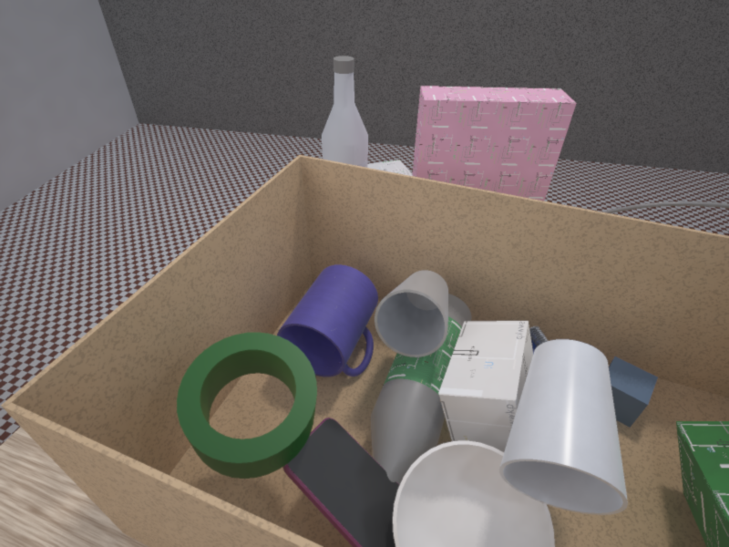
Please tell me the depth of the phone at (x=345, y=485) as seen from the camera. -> 37.2 cm
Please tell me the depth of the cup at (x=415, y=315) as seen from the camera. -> 52.4 cm
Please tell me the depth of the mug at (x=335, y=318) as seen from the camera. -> 49.2 cm
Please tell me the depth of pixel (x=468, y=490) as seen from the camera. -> 38.8 cm
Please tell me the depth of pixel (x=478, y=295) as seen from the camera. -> 58.1 cm
